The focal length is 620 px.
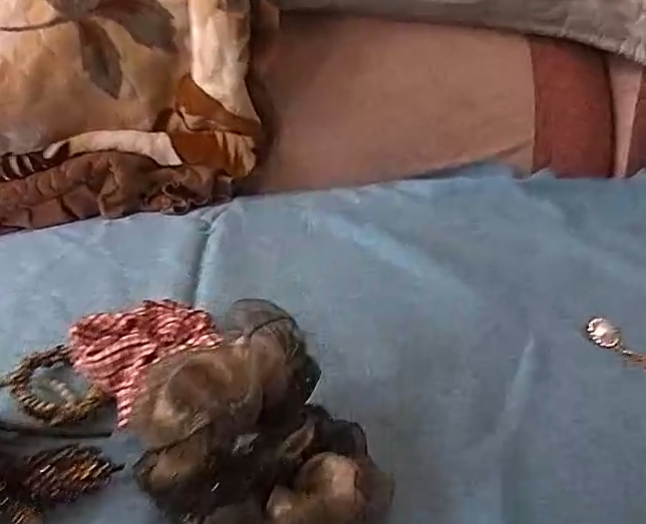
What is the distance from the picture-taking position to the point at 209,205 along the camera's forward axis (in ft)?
1.70

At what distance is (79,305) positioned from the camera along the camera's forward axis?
0.38 m

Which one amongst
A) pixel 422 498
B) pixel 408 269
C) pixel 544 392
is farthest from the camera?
pixel 408 269

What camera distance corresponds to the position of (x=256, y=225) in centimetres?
46.8

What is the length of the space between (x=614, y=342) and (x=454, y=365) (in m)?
0.10

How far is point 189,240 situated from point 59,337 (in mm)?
133

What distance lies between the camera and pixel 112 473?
25.3 cm

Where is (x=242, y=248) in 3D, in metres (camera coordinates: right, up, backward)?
(-0.057, 0.010, -0.435)

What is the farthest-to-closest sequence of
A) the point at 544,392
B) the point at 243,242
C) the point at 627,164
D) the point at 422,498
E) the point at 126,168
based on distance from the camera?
the point at 627,164, the point at 126,168, the point at 243,242, the point at 544,392, the point at 422,498

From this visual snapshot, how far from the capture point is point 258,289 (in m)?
0.39

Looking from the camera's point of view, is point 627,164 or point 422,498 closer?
point 422,498

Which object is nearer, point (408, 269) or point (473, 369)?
point (473, 369)

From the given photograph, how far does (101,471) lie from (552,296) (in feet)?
0.94

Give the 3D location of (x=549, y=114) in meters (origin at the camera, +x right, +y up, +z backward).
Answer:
(0.215, 0.150, -0.555)

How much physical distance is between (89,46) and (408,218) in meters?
0.28

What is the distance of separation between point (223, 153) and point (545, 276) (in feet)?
0.90

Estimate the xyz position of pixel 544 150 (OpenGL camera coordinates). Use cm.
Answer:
(21.2, 11.6, -56.5)

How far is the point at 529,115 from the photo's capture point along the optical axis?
553mm

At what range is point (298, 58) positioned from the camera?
0.52m

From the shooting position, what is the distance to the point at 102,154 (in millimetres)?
490

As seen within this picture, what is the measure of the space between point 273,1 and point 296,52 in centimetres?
6.2

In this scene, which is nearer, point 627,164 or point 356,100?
point 356,100

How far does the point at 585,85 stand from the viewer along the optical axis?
1.824 feet
